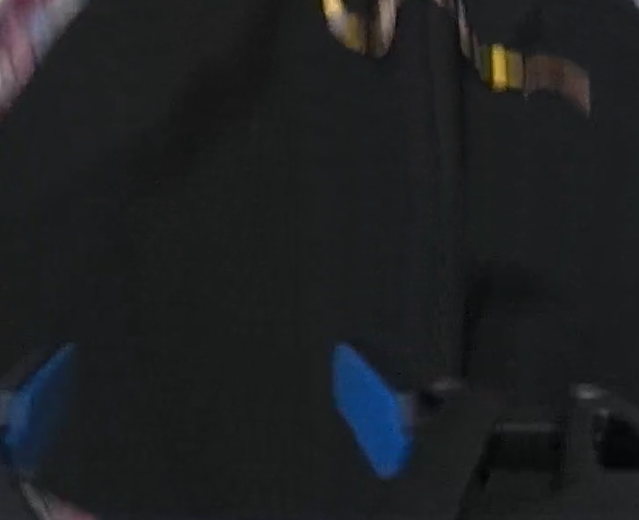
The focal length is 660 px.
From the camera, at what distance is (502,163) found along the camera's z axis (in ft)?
1.07

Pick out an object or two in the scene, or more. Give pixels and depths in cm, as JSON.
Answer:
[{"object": "striped drawstring", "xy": [396, 0], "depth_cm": 36.2}]

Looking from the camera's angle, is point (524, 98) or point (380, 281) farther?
point (524, 98)

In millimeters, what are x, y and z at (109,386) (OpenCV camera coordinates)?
(-84, 53, 255)

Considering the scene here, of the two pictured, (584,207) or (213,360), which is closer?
(213,360)

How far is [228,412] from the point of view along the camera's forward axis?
0.26 metres

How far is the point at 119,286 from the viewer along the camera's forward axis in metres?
0.27

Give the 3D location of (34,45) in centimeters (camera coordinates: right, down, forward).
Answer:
(-15.4, -11.7, 32.1)

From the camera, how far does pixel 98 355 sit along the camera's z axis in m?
0.26

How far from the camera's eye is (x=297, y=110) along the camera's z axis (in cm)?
32.2

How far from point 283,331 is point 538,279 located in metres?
0.13

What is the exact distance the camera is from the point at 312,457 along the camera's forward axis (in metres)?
0.26

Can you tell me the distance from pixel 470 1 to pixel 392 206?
0.15 meters

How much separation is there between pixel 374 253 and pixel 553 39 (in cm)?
18.7

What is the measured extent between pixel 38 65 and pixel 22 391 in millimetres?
272

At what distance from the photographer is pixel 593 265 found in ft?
1.03

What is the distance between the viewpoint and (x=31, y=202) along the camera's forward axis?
0.912ft

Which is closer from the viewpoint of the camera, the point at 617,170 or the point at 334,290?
the point at 334,290
